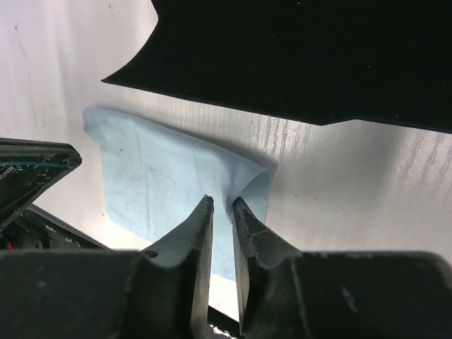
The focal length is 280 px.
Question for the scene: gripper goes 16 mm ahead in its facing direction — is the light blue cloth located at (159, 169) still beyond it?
yes

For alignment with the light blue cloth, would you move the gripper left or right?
left

